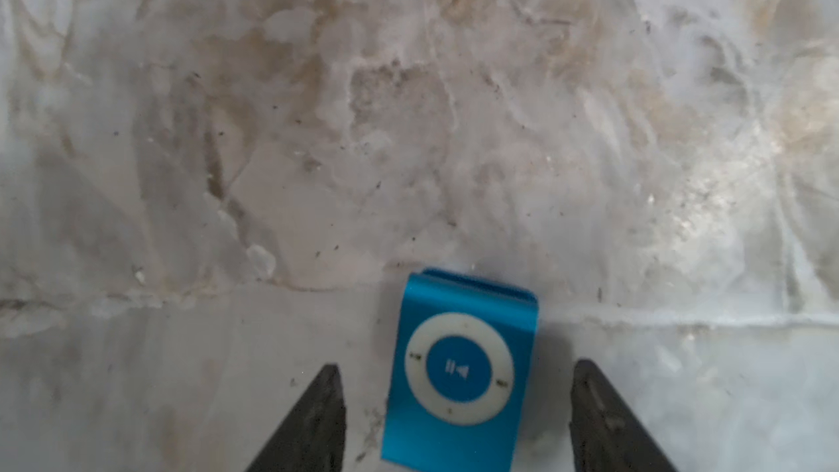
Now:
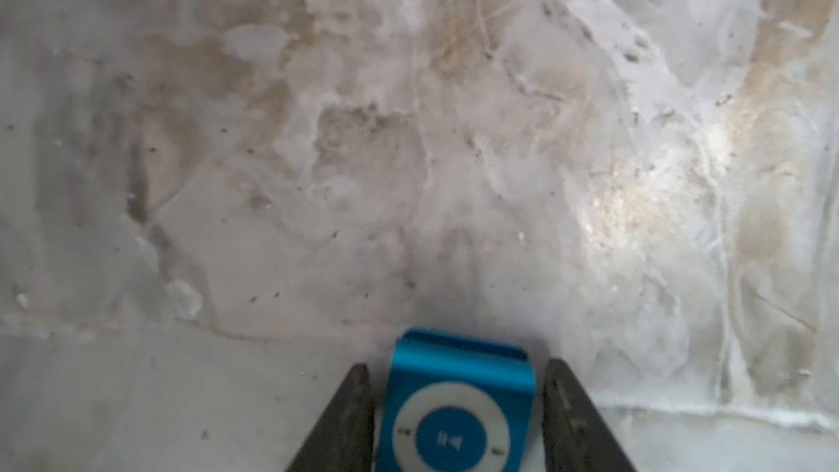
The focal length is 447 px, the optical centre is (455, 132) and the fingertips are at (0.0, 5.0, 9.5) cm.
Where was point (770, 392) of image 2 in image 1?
out of view
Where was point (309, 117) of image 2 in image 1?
[342, 82]
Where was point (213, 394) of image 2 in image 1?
[295, 344]
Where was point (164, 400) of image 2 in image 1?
[255, 353]
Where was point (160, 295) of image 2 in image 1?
[242, 259]
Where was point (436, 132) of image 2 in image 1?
[455, 76]
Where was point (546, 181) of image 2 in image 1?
[566, 104]
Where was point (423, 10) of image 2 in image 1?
out of view
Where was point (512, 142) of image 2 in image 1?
[527, 72]
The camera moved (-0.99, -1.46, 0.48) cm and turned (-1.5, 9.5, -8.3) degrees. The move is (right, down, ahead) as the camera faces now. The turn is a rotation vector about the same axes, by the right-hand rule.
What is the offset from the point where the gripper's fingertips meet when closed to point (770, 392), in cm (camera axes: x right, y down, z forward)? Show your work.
Match in image 1: out of view, so can't triangulate
Depth by eye ≈ 9.4 cm
Right of the camera ≈ 6.7 cm
Down from the camera ≈ 5.1 cm
Offset = (right, down, depth) - fingertips = (6.7, 5.1, 9.4) - (0.0, 5.0, 9.5) = (6.7, 0.1, -0.1) cm
Between the fingers? no
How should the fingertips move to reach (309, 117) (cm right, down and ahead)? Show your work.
Match in image 1: (342, 82)
Lens distortion: small
Corrected for the turn = (342, 82) rotated by (1.5, -9.5, 8.3) degrees = (269, 45)
Disparity in y = 45 - 117 = -72 px
Pixels from centre = 45 - 132 = -87 px
Depth = (focal length * move down - pixels from centre * move ahead) / disparity = (447 * (-1.46) - (-87) * 0.48) / (-72) = (-652.62 - (-41.76)) / (-72) = -610.86 / (-72) = 8.5 cm
Right of the camera = (x - centre x) * depth / focal length = (309 - 455) * 8.5 / 447 = -2.8 cm
Down from the camera = (y - centre y) * depth / focal length = (117 - 132) * 8.5 / 447 = -0.3 cm
Offset = (right, down, depth) - fingertips = (-2.8, -0.3, 8.5) - (0.0, 5.0, 9.5) = (-2.8, -5.3, -1.0) cm
Between the fingers? no
